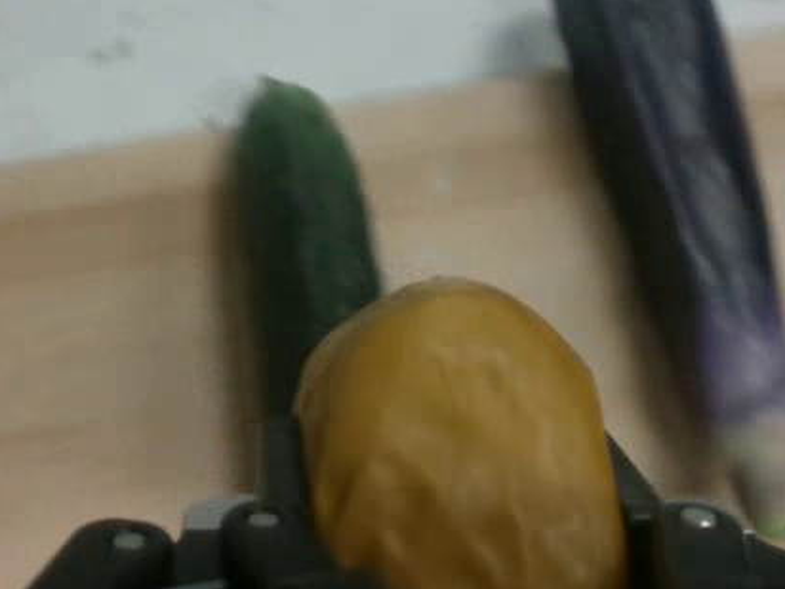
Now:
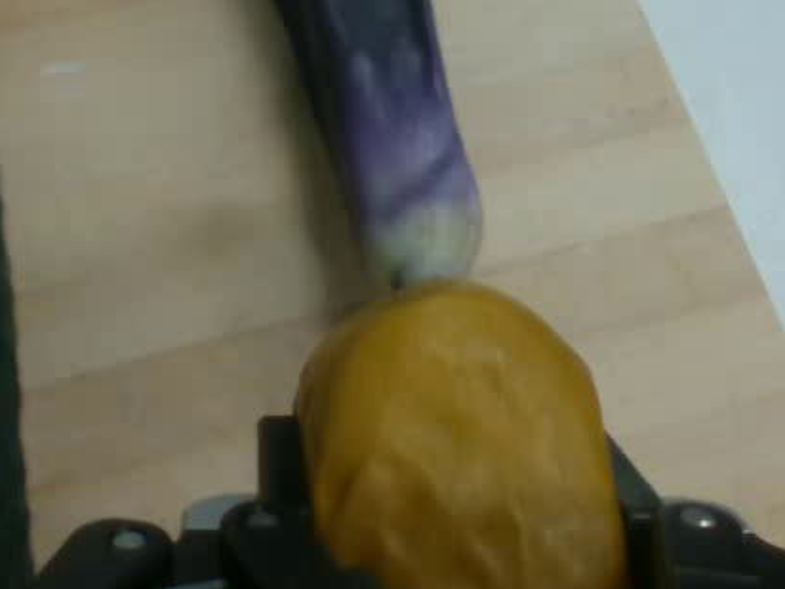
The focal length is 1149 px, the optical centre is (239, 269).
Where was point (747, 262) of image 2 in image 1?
out of view
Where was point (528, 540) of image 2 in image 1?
moved
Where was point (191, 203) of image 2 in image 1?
hidden
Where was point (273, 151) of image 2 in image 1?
[610, 342]
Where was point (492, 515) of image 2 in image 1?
moved
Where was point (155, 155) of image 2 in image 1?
hidden
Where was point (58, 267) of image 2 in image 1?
hidden
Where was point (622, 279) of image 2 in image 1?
out of view
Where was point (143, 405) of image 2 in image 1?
hidden
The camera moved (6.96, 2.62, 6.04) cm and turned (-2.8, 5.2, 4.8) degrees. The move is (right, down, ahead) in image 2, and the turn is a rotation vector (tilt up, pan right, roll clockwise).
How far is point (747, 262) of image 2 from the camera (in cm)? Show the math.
In image 1: out of view, so can't triangulate
Depth ≈ 28.1 cm
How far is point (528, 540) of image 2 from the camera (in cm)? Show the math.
In image 1: it moved, so can't triangulate
Depth ≈ 13.5 cm
